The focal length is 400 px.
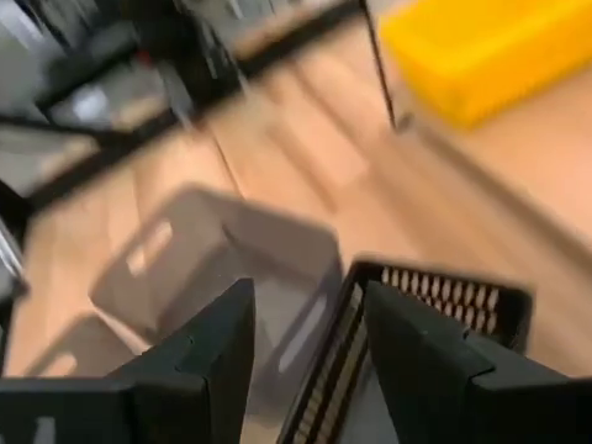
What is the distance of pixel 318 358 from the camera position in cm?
24.9

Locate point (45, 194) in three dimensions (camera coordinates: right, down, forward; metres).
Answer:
(-0.404, -0.045, 0.622)

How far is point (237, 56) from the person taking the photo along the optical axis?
65.8cm

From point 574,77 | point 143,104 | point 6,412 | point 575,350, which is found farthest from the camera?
point 143,104

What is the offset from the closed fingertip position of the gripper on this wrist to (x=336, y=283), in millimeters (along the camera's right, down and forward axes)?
(22, 23, 169)

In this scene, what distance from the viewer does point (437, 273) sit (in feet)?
0.869

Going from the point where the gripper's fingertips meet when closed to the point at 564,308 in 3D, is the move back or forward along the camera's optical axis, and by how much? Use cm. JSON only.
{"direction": "forward", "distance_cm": 16.2}

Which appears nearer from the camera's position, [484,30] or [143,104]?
[484,30]

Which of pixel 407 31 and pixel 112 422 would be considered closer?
pixel 112 422

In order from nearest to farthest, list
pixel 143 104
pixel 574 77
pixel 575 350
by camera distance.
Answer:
pixel 575 350 → pixel 574 77 → pixel 143 104

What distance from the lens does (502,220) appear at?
0.328 meters

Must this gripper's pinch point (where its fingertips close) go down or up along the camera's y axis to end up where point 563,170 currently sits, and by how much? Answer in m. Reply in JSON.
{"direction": "up", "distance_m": 0.055}

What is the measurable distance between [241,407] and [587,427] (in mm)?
61

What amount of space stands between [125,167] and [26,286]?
22.0 cm

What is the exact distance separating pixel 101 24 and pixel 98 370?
0.859 m

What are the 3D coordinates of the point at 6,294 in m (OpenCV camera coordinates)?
(-0.393, 0.098, 0.522)

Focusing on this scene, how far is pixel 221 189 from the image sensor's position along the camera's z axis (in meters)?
0.492

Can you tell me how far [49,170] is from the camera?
65.3cm

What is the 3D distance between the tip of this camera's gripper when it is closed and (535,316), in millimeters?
231

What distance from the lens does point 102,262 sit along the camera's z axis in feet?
1.602

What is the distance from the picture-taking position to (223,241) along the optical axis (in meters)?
0.431

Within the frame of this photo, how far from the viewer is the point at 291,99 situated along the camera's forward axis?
0.555 meters

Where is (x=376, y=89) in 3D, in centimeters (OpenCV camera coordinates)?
(9.9, -16.4, 49.9)

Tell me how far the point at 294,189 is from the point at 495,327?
0.815 ft

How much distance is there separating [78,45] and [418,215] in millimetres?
910

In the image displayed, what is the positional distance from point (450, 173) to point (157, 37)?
41.9cm

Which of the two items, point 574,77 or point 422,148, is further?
point 422,148
